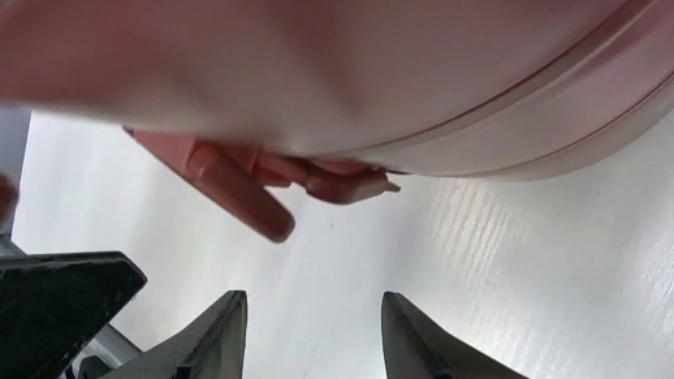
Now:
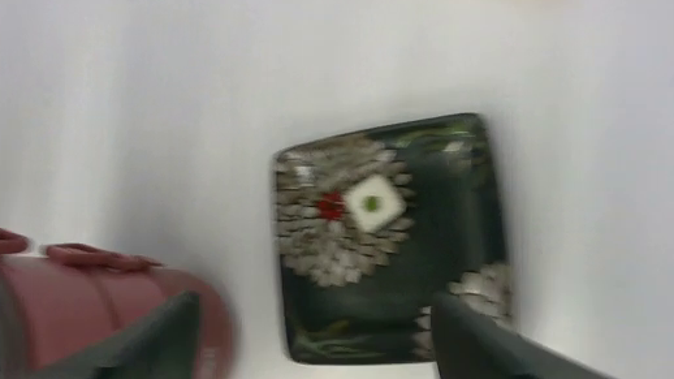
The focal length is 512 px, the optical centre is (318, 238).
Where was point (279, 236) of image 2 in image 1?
out of view
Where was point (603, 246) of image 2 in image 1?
out of view
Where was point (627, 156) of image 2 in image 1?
out of view
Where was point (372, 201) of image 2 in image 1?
out of view
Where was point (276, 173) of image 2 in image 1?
out of view
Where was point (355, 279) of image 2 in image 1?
out of view
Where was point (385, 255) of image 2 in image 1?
out of view
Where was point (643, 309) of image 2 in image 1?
out of view
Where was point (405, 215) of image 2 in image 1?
out of view
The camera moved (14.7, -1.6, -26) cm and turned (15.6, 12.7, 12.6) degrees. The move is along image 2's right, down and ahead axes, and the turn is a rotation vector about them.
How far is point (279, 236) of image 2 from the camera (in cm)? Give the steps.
Same point in image 1: out of view, so can't triangulate
Depth by eye ≈ 45.8 cm
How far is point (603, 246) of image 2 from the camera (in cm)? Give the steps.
Same point in image 1: out of view, so can't triangulate
Depth by eye ≈ 38.2 cm
